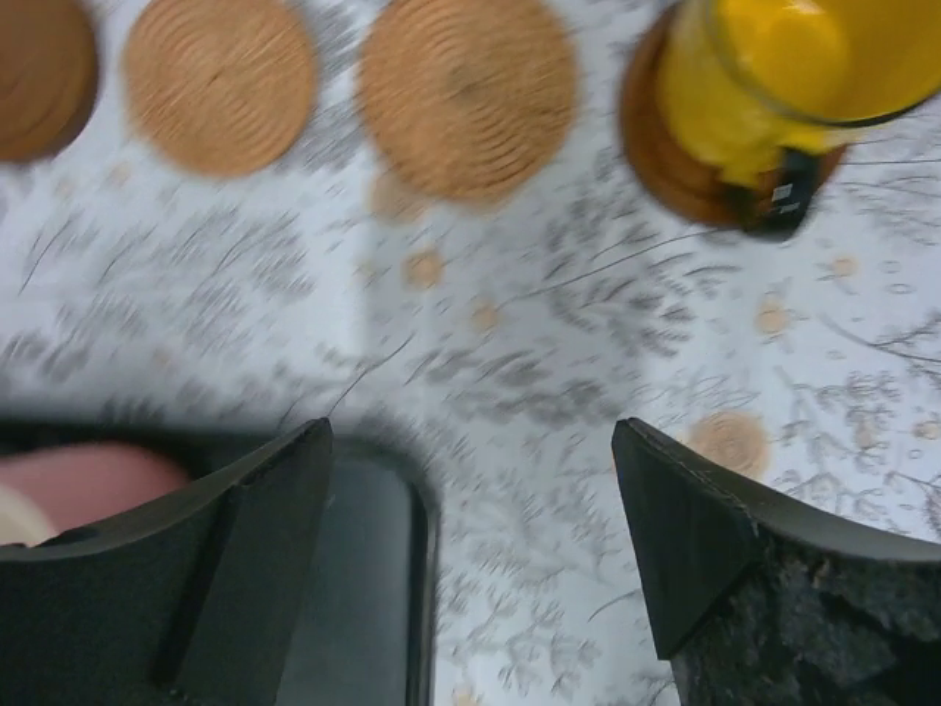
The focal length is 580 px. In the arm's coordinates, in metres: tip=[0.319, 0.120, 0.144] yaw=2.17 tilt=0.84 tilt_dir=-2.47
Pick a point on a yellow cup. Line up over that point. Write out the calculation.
Yellow cup: at (818, 55)
Where the gripper would land: (496, 386)
Gap right in the picture ~ 0.141 m
Gap up in the picture ~ 0.147 m
Picture right, in the arm's axes = (cos(yaw), sin(yaw)) = (cos(2.17), sin(2.17)) = (-0.564, 0.826)
Picture up, in the arm's axes = (-sin(yaw), cos(yaw)) = (-0.826, -0.564)
Move = gap right * picture right + gap up * picture up = 0.141 * (-0.564, 0.826) + 0.147 * (-0.826, -0.564) = (-0.201, 0.034) m
New position = tip + move = (0.319, 0.120) + (-0.201, 0.034) = (0.118, 0.154) m
Length of the move = sqrt((-0.201)**2 + 0.034**2) = 0.204 m
Lined up already (within 0.02 m)? 0.204 >= 0.02, so no
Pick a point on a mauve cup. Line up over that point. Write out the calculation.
Mauve cup: at (63, 489)
Where the gripper would land: (496, 386)
Gap right in the picture ~ -0.162 m
Gap up in the picture ~ -0.035 m
Picture right, in the arm's axes = (cos(yaw), sin(yaw)) = (cos(2.17), sin(2.17)) = (-0.564, 0.826)
Picture up, in the arm's axes = (-sin(yaw), cos(yaw)) = (-0.826, -0.564)
Move = gap right * picture right + gap up * picture up = -0.162 * (-0.564, 0.826) + (-0.035) * (-0.826, -0.564) = (0.120, -0.114) m
New position = tip + move = (0.319, 0.120) + (0.120, -0.114) = (0.439, 0.006) m
Length of the move = sqrt(0.120**2 + (-0.114)**2) = 0.166 m
Lined up already (within 0.02 m)? 0.166 >= 0.02, so no
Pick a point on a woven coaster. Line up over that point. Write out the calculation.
Woven coaster: at (47, 37)
Where the gripper would land: (496, 386)
Gap right in the picture ~ -0.221 m
Gap up in the picture ~ 0.171 m
Picture right, in the arm's axes = (cos(yaw), sin(yaw)) = (cos(2.17), sin(2.17)) = (-0.564, 0.826)
Picture up, in the arm's axes = (-sin(yaw), cos(yaw)) = (-0.826, -0.564)
Move = gap right * picture right + gap up * picture up = -0.221 * (-0.564, 0.826) + 0.171 * (-0.826, -0.564) = (-0.017, -0.279) m
New position = tip + move = (0.319, 0.120) + (-0.017, -0.279) = (0.302, -0.159) m
Length of the move = sqrt((-0.017)**2 + (-0.279)**2) = 0.280 m
Lined up already (within 0.02 m)? 0.280 >= 0.02, so no
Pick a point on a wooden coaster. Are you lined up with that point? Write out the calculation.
Wooden coaster: at (465, 80)
Where the gripper would land: (496, 386)
Gap right in the picture ~ -0.015 m
Gap up in the picture ~ 0.147 m
Picture right, in the arm's axes = (cos(yaw), sin(yaw)) = (cos(2.17), sin(2.17)) = (-0.564, 0.826)
Picture up, in the arm's axes = (-sin(yaw), cos(yaw)) = (-0.826, -0.564)
Move = gap right * picture right + gap up * picture up = -0.015 * (-0.564, 0.826) + 0.147 * (-0.826, -0.564) = (-0.113, -0.095) m
New position = tip + move = (0.319, 0.120) + (-0.113, -0.095) = (0.206, 0.025) m
Length of the move = sqrt((-0.113)**2 + (-0.095)**2) = 0.148 m
Lined up (within 0.02 m)? 0.148 >= 0.02, so no
